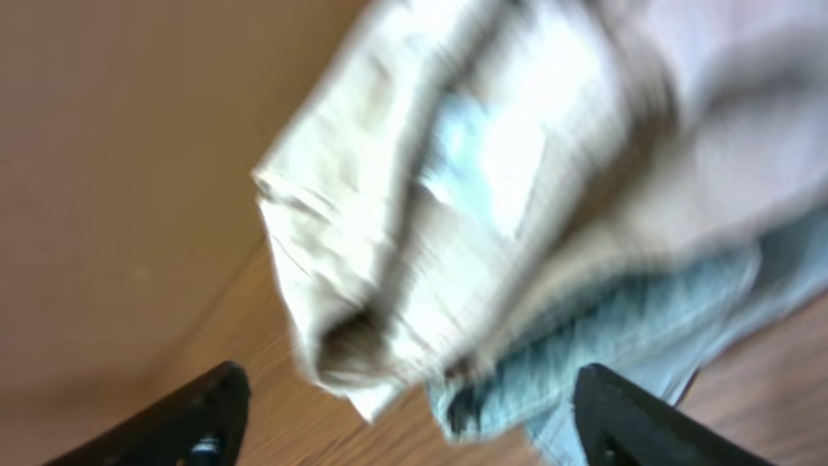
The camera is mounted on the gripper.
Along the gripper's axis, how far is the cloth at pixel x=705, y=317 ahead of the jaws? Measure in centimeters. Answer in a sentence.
Counting only the direction the gripper points, the cloth at pixel x=705, y=317 is ahead of the jaw tips by 9.2 cm.

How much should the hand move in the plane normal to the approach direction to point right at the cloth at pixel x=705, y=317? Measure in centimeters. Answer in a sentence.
In the gripper's own frame, pointing the fingers straight at the cloth at pixel x=705, y=317 calls for a shift of 14.0 cm right and 4.9 cm down.

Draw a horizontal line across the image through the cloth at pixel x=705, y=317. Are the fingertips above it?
No.

